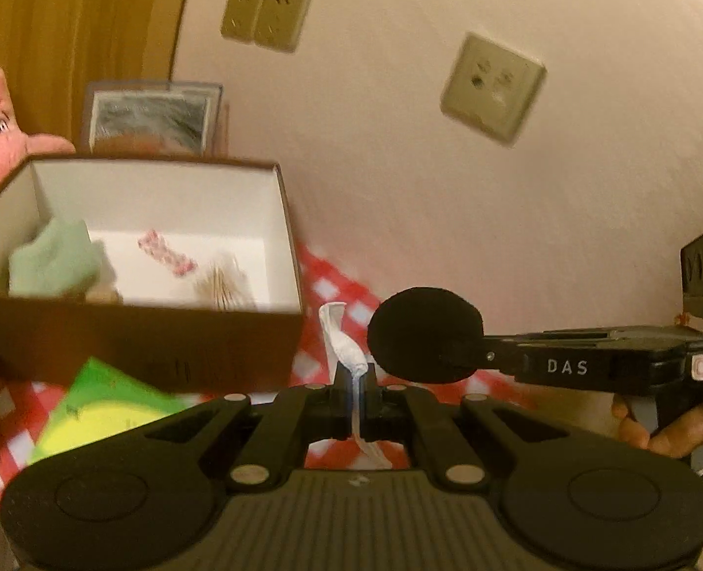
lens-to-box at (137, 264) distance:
0.391 m
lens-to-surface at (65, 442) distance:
0.158 m
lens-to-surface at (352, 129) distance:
0.407 m
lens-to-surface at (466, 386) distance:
0.398 m
